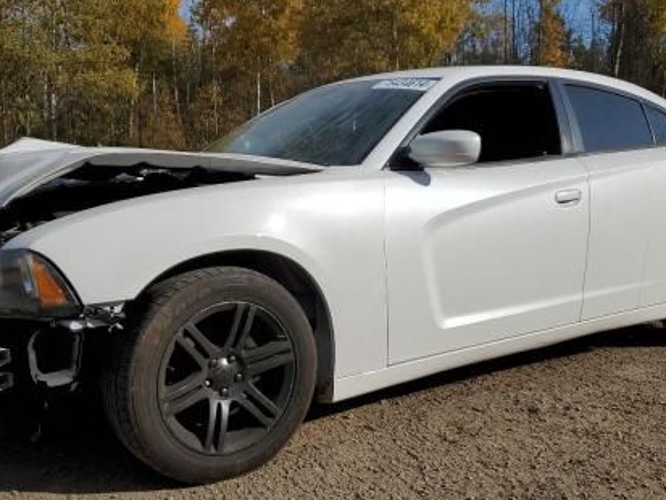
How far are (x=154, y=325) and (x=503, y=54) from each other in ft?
151

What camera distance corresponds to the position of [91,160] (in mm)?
3120

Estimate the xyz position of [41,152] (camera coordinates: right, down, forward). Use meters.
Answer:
(-1.21, -0.40, 3.59)

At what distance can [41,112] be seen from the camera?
3147 centimetres

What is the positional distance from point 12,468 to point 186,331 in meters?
0.98

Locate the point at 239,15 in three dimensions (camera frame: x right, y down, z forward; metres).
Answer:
(-3.95, -9.90, 36.76)

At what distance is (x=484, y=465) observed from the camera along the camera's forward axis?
317 centimetres

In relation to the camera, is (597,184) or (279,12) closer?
(597,184)

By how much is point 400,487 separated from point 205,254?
3.52 feet

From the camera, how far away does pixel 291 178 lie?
3335 mm

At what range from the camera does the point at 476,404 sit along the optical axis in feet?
12.7

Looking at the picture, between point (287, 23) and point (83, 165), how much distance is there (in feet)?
112

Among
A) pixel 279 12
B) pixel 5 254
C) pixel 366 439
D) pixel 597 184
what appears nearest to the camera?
pixel 5 254

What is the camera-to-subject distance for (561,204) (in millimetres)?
4000

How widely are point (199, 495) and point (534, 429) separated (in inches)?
56.5

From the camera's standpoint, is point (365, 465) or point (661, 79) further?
point (661, 79)

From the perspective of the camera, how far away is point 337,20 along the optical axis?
100 ft

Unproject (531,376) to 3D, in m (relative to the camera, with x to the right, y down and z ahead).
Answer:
(1.00, 0.64, 4.30)

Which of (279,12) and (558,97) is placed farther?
(279,12)

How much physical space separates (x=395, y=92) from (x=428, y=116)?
0.28 m

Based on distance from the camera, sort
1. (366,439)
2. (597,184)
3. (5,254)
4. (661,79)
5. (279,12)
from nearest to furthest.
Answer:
(5,254) < (366,439) < (597,184) < (279,12) < (661,79)

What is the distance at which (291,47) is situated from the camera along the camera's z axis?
118 feet

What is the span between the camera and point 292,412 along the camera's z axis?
3.16 metres
